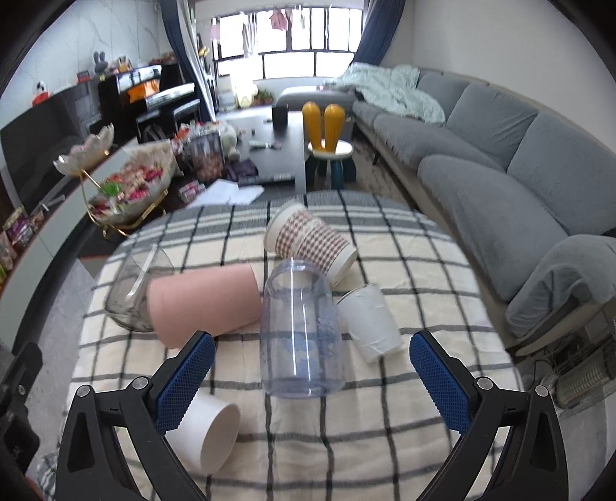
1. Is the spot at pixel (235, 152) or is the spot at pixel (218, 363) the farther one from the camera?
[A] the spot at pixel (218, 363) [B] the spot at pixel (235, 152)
[B] the spot at pixel (235, 152)
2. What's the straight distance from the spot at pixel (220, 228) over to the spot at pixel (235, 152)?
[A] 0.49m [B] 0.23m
[A] 0.49m
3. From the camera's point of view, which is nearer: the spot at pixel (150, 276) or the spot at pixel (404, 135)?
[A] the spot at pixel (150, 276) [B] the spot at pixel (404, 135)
[A] the spot at pixel (150, 276)
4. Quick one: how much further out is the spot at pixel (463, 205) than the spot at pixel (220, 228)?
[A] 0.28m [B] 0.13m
[A] 0.28m
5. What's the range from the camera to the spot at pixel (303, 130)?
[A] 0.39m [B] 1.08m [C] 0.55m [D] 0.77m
[B] 1.08m
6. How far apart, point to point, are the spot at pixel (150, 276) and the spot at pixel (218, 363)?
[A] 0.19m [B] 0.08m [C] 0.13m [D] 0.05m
[C] 0.13m
